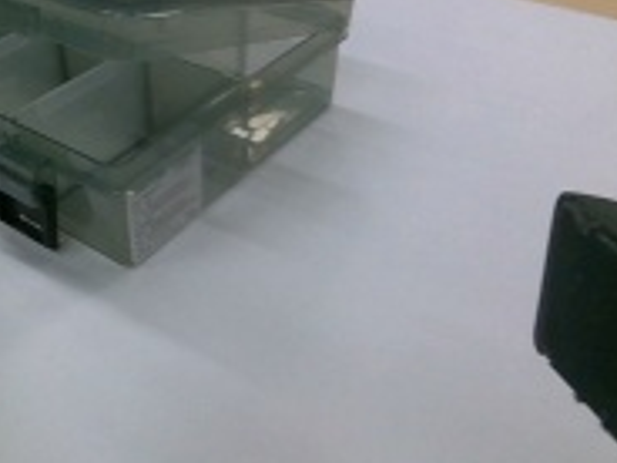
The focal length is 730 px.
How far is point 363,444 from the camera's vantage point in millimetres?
185

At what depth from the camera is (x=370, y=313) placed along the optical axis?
0.719 feet

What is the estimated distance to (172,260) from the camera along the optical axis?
0.231 meters

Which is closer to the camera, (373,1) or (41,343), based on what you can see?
(41,343)

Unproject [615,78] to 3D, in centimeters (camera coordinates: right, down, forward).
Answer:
(12.7, -6.5, 33.3)

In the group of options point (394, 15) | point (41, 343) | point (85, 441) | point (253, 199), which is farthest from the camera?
point (394, 15)

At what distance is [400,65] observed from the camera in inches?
13.25

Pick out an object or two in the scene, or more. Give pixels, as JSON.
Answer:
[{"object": "compartment box", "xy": [75, 75]}]

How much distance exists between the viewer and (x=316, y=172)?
0.889ft

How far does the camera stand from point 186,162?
224 millimetres

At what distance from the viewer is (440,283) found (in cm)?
23.1

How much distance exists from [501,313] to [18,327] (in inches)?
5.48

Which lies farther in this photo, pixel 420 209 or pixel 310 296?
pixel 420 209

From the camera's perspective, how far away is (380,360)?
20.6 centimetres

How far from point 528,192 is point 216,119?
0.112 m

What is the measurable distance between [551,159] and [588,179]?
1.5 centimetres

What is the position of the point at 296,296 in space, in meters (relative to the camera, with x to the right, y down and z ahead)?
(-0.004, 0.019, 0.223)

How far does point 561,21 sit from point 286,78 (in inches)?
7.30
